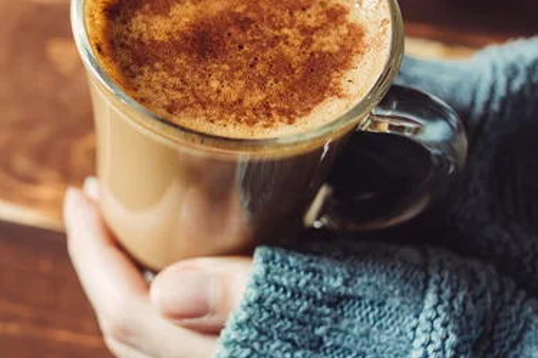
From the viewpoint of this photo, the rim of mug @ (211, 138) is 32.4 cm away.
